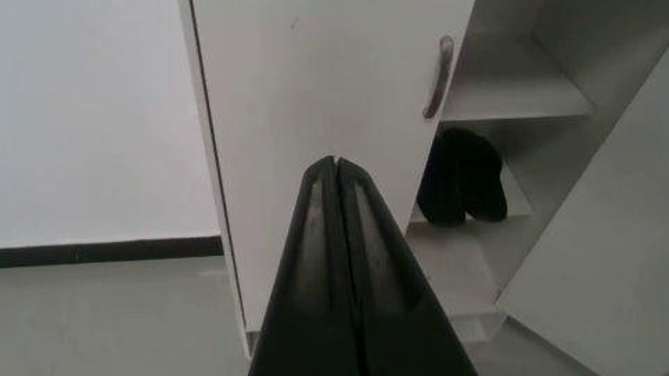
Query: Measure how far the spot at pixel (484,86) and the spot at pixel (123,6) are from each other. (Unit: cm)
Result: I'd say 52.5 centimetres.
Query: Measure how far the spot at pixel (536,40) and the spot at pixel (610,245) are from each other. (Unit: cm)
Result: I'd say 33.6 centimetres.
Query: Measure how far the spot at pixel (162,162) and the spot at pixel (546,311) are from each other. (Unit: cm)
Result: I'd say 75.6 centimetres.
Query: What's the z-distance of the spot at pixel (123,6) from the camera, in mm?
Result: Depth: 639 millimetres.
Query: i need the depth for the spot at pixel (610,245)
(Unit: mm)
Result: About 682 millimetres from the camera.
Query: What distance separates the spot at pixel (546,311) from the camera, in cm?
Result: Estimated at 83.1 centimetres.
